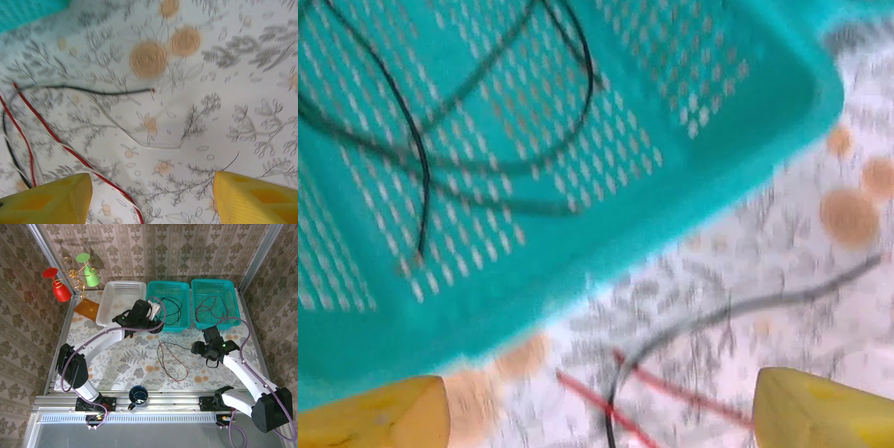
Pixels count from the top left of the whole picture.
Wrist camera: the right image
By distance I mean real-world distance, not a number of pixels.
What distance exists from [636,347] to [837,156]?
18.7cm

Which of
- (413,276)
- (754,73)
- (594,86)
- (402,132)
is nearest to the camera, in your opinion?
(754,73)

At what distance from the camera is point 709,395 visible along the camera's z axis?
0.920 ft

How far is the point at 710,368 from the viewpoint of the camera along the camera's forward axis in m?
0.285

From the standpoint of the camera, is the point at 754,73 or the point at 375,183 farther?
the point at 375,183

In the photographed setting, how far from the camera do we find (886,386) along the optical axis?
296 mm

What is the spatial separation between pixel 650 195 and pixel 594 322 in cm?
8.3

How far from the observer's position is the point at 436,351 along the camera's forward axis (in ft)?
0.554

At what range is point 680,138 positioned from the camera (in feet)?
1.032

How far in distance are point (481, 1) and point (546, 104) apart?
0.088 meters

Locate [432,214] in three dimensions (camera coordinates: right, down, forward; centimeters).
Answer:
(-9.2, -0.5, 28.6)

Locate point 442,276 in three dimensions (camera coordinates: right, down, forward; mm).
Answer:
(-83, 28, 277)

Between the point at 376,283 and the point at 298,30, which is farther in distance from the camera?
the point at 298,30

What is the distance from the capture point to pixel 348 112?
0.296 meters

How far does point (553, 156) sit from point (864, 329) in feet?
0.700

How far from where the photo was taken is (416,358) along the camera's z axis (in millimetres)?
167

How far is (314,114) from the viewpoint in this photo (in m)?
0.290
